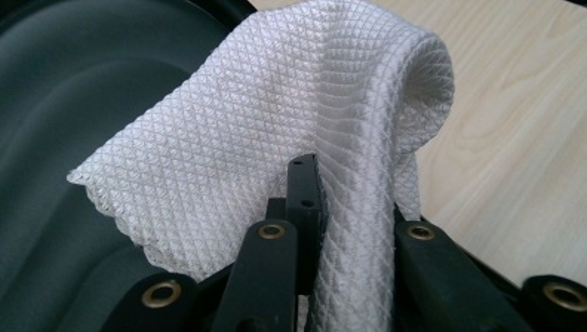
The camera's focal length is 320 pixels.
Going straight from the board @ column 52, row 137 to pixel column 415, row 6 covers 37.9 centimetres.
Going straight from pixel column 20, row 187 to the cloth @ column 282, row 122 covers 14.4 centimetres.
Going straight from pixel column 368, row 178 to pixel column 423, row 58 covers 5.1 centimetres.
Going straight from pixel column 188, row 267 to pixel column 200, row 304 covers 7.8 centimetres.
